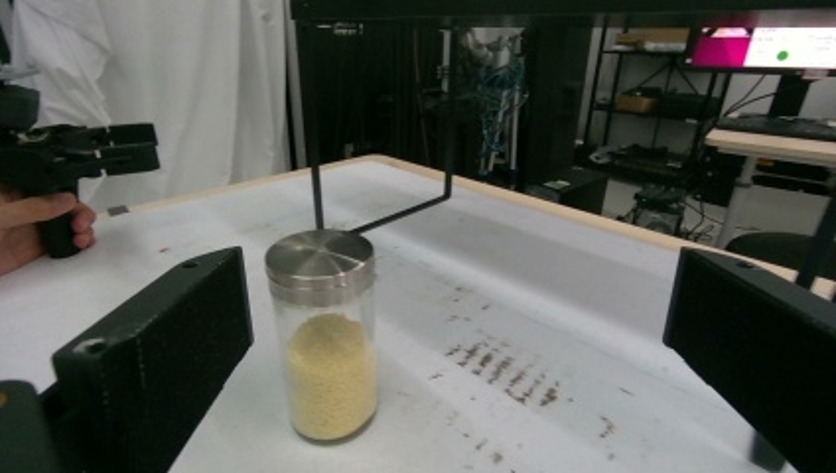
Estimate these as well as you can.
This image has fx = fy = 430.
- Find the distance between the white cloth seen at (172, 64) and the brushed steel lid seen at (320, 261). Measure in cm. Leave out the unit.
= 169.7
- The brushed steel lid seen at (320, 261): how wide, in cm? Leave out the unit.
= 4.5
